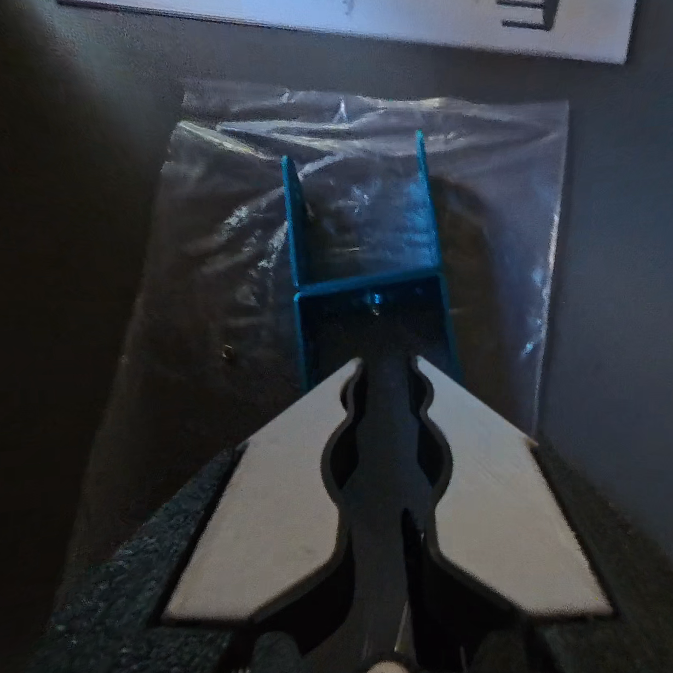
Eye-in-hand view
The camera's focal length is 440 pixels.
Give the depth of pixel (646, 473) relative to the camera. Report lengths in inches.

5.7 inches from the camera.

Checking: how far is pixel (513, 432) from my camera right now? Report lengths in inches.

3.6 inches or so.

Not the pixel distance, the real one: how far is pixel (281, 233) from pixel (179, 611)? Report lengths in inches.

My estimate is 6.7 inches.

